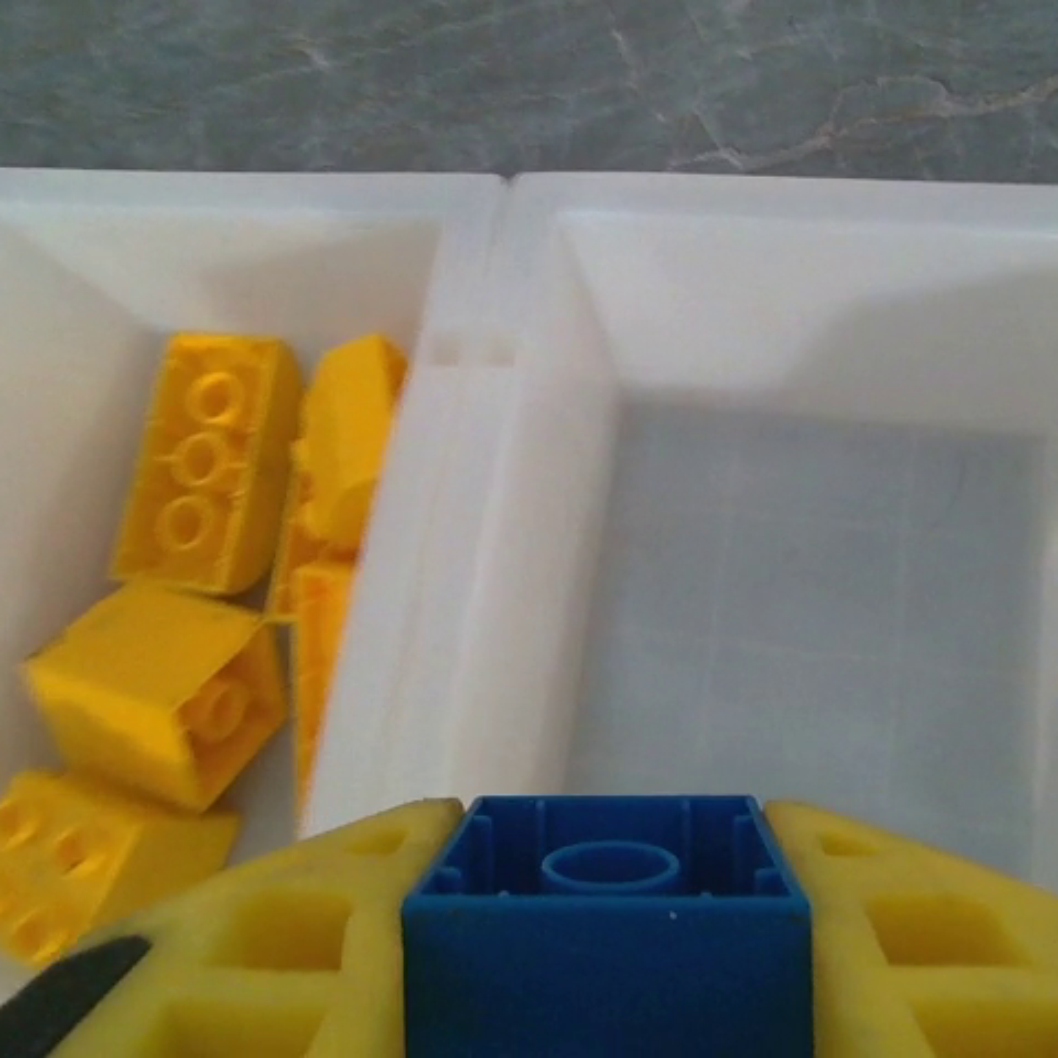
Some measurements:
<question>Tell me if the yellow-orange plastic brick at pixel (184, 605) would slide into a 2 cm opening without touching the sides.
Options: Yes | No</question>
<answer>No</answer>
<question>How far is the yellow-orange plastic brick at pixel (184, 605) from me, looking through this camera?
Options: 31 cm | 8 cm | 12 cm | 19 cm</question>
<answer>19 cm</answer>
